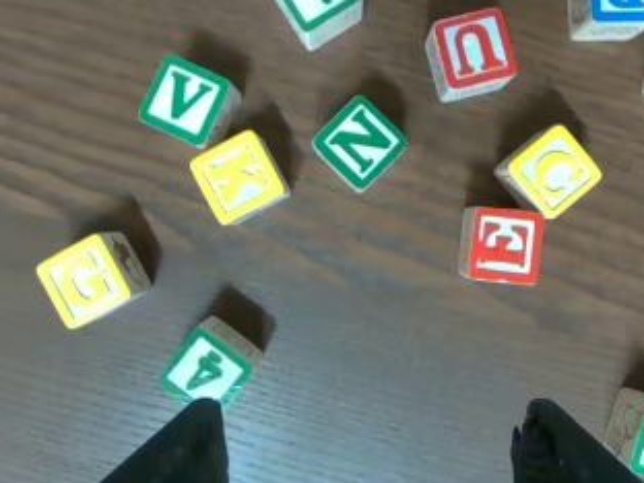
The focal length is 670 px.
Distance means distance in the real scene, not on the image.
Operator: distance pixel (x=490, y=428) and pixel (x=166, y=180)
Robot: 186 mm
Operator: Estimate the camera's range to pixel (x=527, y=335).
Robot: 304 mm
Operator: What is the Euclidean distance between pixel (x=498, y=376) and pixel (x=601, y=382)?
Robot: 48 mm
Operator: Determine whether pixel (x=242, y=21) is located at a distance greater than 200 mm from the camera. (yes/no)
Robot: Yes
Operator: Can you measure pixel (x=242, y=21) to pixel (x=308, y=238)?
Robot: 104 mm
